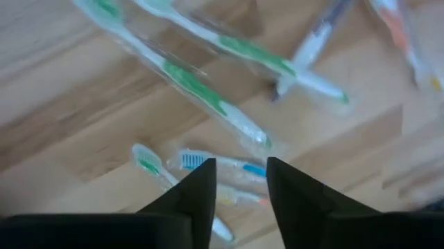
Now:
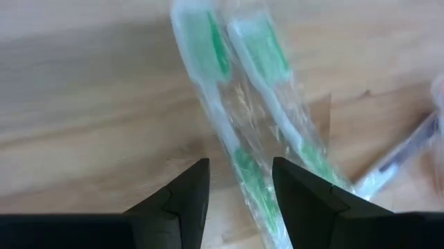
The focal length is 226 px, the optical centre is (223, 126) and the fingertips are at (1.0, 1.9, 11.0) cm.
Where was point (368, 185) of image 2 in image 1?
[307, 51]
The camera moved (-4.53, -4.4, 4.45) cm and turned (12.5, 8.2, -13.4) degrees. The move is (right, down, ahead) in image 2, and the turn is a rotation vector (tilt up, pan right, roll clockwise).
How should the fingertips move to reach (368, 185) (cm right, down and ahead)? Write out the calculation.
Match in image 1: (307, 51)
Lens distortion: small
Without the rotation = (307, 51) rotated by (-12.5, -8.2, 13.4) degrees = (278, 120)
Disparity in x = 278 - 368 = -90 px
Pixels from centre = 278 - 223 = 55 px
Depth = (focal length · move right - pixels from centre · move ahead) / disparity = (226 · (-4.53) - 55 · 4.45) / (-90) = (-1023.78 - 244.75) / (-90) = -1268.53 / (-90) = 14.1 cm
Right of the camera = (x - centre x) · depth / focal length = (368 - 223) · 14.1 / 226 = 9.0 cm
Down from the camera = (y - centre y) · depth / focal length = (185 - 126) · 14.1 / 226 = 3.7 cm
From the fingertips = (right, down, depth) - fingertips = (9.0, 3.7, 14.1) - (1.0, 1.9, 11.0) = (8.0, 1.8, 3.1) cm
Between the fingers? no
